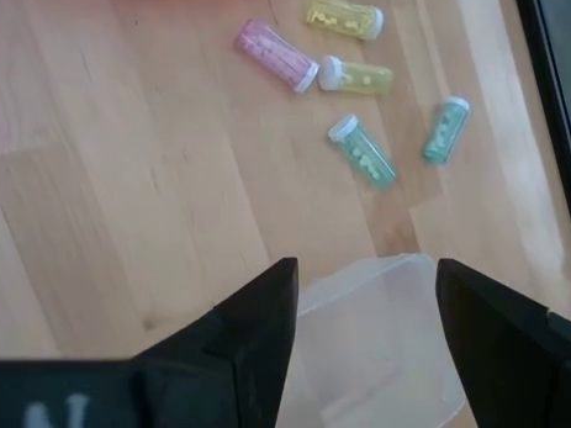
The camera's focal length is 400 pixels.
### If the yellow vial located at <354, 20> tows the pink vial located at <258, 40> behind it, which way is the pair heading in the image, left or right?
Right

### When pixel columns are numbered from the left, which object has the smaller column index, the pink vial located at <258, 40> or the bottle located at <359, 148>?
The pink vial

